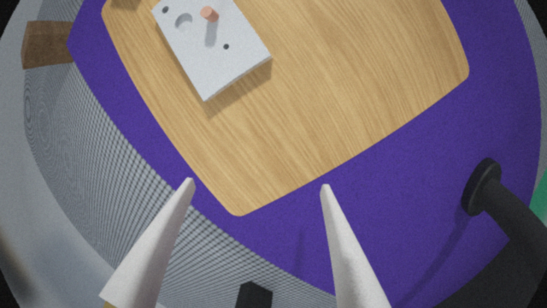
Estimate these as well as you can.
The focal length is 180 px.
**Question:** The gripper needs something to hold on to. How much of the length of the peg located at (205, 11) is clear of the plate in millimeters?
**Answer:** 14

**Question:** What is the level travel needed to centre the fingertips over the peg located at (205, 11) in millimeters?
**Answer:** 122

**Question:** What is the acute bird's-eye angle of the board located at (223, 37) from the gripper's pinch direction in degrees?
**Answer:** 57

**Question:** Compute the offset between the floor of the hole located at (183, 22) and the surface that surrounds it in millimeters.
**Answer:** 5

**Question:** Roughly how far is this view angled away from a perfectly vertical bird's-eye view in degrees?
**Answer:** 22

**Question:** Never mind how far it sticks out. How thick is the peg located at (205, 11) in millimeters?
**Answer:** 10

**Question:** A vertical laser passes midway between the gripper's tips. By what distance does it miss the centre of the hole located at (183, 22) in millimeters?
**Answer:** 135

